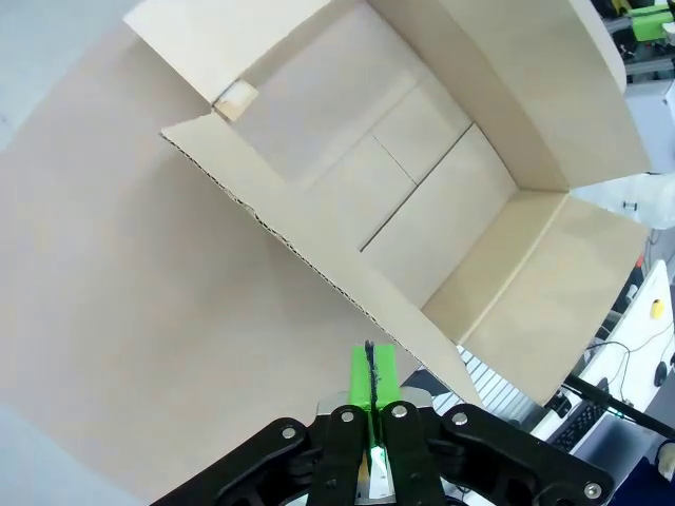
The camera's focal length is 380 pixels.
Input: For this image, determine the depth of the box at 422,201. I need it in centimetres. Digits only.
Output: 47.5
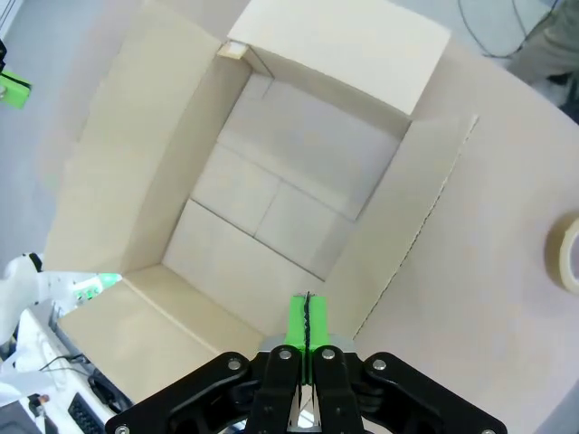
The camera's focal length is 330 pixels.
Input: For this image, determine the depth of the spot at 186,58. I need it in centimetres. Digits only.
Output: 33.8
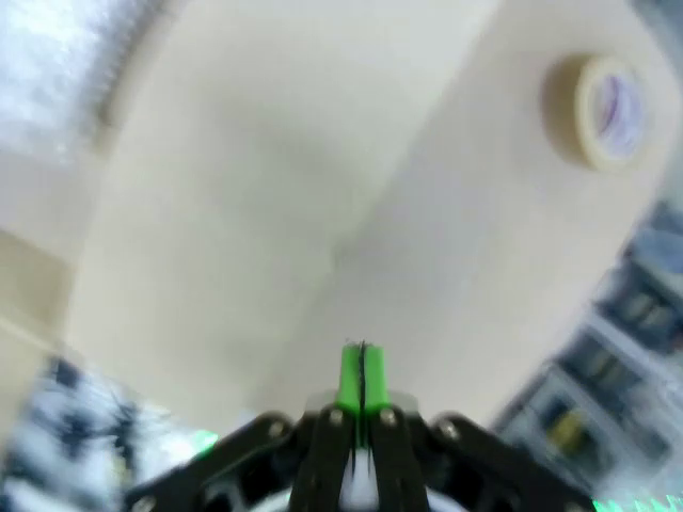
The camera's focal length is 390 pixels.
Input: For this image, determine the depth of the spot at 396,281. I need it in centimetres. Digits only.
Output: 33.4
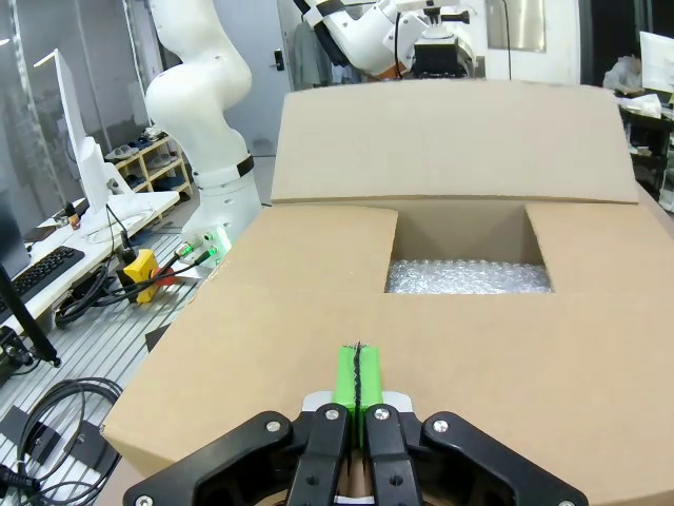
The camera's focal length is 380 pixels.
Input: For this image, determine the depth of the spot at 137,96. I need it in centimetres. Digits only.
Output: 299.2
